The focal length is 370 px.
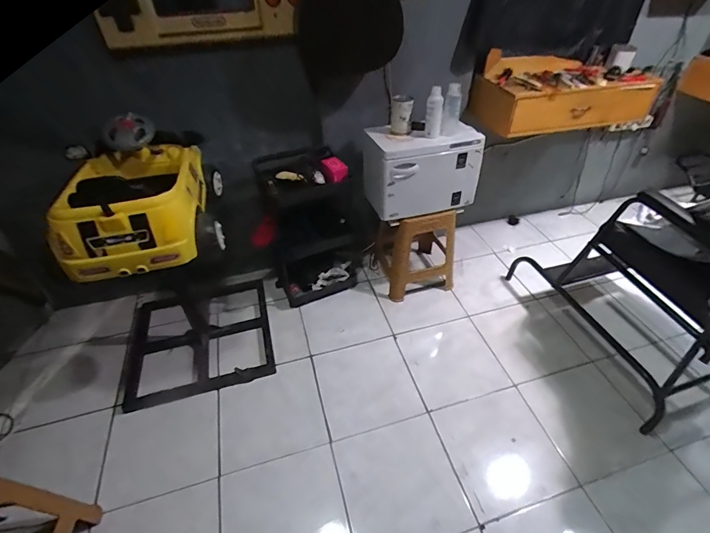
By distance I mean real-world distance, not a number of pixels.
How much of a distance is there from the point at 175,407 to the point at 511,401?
53.34 inches

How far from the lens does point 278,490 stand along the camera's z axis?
4.152ft

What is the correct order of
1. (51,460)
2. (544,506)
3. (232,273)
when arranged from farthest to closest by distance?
(232,273) → (51,460) → (544,506)

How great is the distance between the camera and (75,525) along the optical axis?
1161 mm

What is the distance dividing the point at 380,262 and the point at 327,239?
1.525ft

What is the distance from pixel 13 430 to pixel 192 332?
69.5 cm

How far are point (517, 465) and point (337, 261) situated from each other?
1.23 m

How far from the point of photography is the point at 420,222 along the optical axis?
1.71m

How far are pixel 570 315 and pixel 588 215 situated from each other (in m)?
1.01

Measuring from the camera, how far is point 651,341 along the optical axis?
1750mm

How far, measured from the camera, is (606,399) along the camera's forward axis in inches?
58.61

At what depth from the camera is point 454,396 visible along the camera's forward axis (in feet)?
4.91

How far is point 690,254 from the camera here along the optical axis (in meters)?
1.14

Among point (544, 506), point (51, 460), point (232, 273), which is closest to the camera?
point (544, 506)

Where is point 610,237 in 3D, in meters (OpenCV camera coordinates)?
(1.200, -0.134, 1.695)

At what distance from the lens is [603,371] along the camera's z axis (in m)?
1.61

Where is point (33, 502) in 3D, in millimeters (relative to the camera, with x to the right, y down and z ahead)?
(-915, 672, 1068)

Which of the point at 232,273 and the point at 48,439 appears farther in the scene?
the point at 232,273

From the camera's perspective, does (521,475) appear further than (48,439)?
No

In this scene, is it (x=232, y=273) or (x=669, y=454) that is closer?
(x=669, y=454)

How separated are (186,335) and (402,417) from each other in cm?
104.1

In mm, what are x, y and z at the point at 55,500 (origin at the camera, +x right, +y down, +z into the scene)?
(-892, 697, 1115)

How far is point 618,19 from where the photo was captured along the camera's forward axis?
175.1cm
